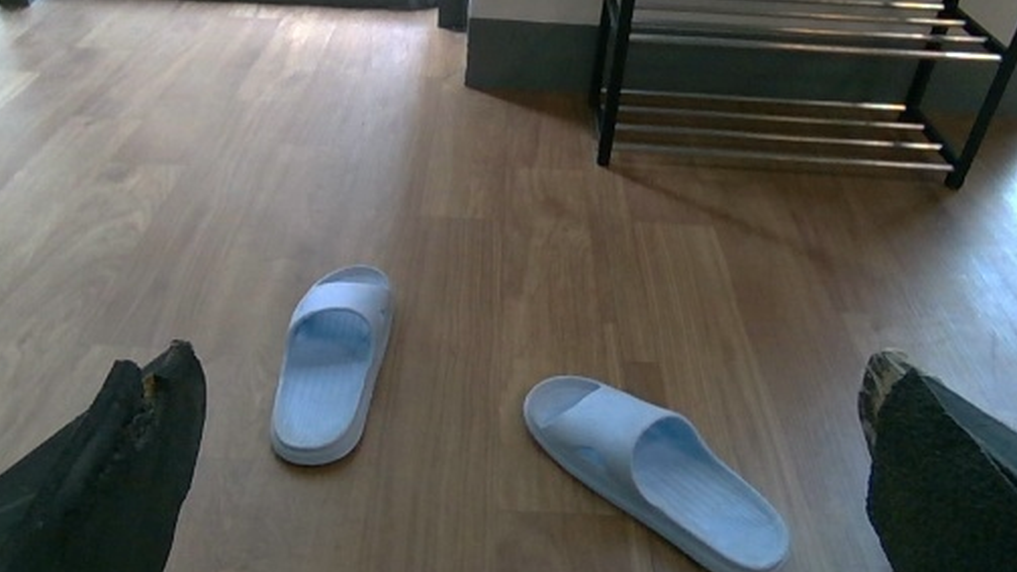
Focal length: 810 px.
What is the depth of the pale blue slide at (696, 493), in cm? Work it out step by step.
Actual size ≈ 23.8 cm
Edges: (537, 384), (787, 556)
Size in pixels = √((787 - 537)² + (556 - 384)²) = 303 px
Distance from the camera = focal length · actual size / size in pixels = 810 · 23.8 / 303 = 63.6 cm
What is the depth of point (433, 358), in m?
0.785
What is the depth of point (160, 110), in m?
1.243
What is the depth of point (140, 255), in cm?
91.7
